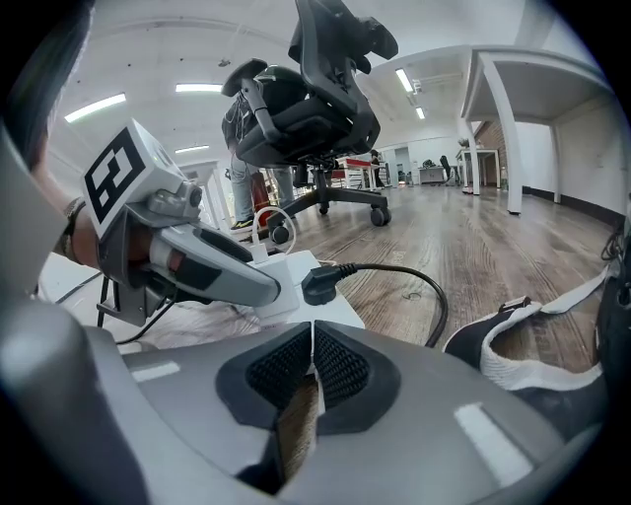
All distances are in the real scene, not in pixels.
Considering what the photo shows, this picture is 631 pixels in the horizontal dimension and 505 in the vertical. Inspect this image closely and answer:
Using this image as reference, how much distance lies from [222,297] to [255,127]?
0.661 meters

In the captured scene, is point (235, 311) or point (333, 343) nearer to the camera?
point (333, 343)

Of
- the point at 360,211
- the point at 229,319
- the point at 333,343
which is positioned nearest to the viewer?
the point at 333,343

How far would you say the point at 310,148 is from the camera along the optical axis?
20.97 inches

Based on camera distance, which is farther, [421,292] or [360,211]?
[360,211]

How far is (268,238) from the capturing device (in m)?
0.654

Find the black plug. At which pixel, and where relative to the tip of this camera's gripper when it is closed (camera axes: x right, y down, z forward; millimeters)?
(320, 285), offset (13, -19, 35)

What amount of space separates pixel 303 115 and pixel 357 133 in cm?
19.3

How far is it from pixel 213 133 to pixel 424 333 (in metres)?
7.005

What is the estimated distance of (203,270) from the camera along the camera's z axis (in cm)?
8.6

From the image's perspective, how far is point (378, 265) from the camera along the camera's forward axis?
0.170 m

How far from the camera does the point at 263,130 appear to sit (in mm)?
416

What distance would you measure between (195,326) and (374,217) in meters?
0.553

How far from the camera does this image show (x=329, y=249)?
0.378 meters

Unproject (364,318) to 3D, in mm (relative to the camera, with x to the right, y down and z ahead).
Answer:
(55, 76, 153)

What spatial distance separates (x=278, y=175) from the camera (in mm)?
1097

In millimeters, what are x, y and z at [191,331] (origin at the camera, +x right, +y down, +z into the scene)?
(-182, 121, 164)

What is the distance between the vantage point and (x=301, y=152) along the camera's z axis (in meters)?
0.559
